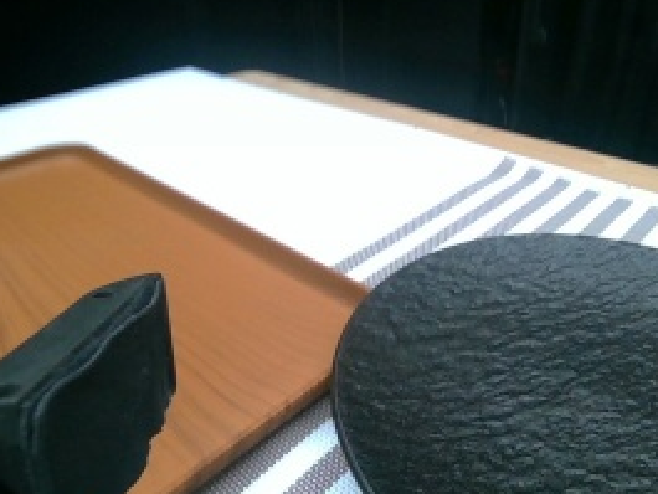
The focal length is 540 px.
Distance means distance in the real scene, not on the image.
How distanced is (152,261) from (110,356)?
264 millimetres

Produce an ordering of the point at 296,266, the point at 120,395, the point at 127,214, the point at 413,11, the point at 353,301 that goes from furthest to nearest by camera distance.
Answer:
the point at 413,11, the point at 127,214, the point at 296,266, the point at 353,301, the point at 120,395

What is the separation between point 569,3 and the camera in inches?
67.69

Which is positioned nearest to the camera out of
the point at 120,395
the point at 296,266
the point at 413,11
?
the point at 120,395

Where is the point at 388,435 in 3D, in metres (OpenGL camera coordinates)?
(0.021, -0.066, -0.185)

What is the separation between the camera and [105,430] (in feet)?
0.235

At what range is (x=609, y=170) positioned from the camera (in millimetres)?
425

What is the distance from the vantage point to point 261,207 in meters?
0.388

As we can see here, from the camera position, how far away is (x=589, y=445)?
0.603 ft

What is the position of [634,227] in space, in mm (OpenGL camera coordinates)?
(194, 13, -329)

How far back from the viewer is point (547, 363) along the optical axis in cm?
22.0

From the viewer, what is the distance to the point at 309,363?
0.791 ft

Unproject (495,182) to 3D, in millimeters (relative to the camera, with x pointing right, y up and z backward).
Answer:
(127, 49, -403)

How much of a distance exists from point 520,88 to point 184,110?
5.126 ft

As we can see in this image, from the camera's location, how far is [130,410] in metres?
0.077

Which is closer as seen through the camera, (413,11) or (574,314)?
(574,314)

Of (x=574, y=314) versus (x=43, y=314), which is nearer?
(x=574, y=314)

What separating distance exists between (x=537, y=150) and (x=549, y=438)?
0.340 metres

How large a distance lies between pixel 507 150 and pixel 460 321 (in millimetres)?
278

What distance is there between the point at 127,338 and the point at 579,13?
2000 mm

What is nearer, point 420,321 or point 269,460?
point 269,460

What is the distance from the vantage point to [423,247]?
1.074 ft

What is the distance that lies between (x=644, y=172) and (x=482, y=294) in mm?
258
